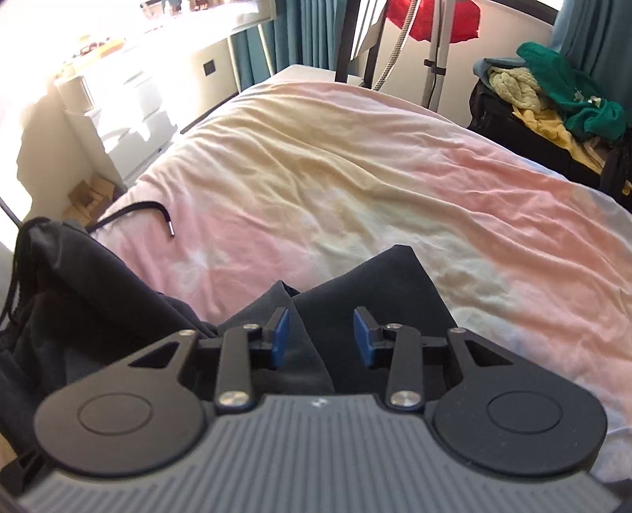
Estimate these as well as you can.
Q1. Is the point at (290, 441) further back in the scene than the point at (234, 39)? (Y/N)
A1. N

Q2. Work out how far the point at (204, 218) is from the point at (110, 96). (in cm) A rough figure will do.
A2. 95

Q3. what is distance between the point at (341, 87) and the point at (162, 139)
(in cm) A rough figure will do.
A3. 101

Q4. Depth reading at the point at (162, 139)? (in cm) A rough figure will do.
A4. 113

